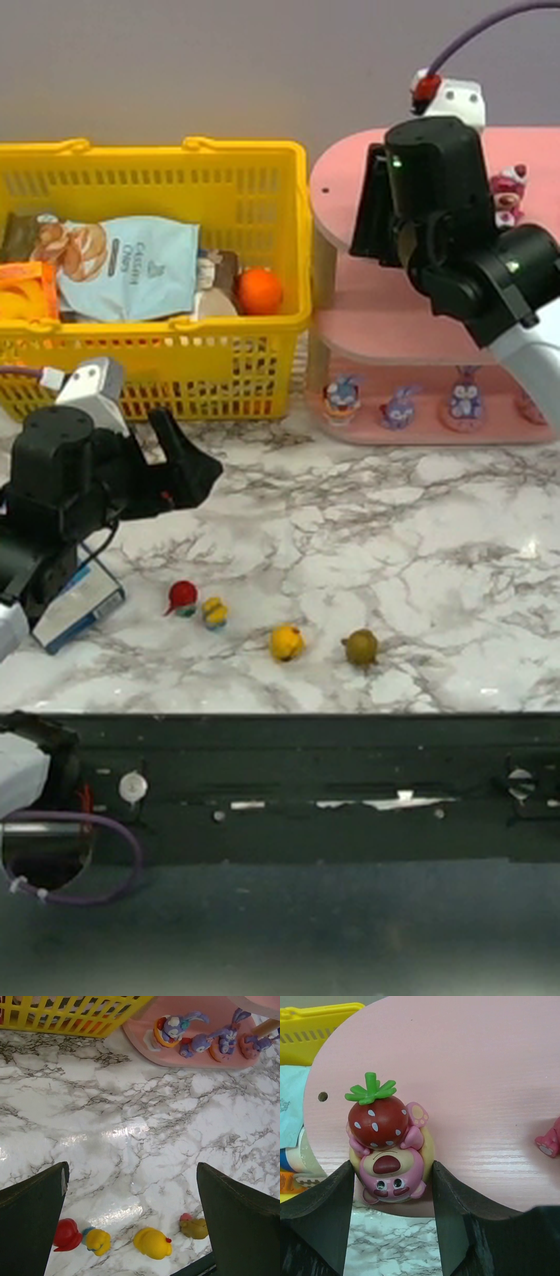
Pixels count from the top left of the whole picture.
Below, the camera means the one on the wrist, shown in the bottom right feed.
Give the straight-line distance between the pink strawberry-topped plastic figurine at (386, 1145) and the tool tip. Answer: Looks like 35 mm.
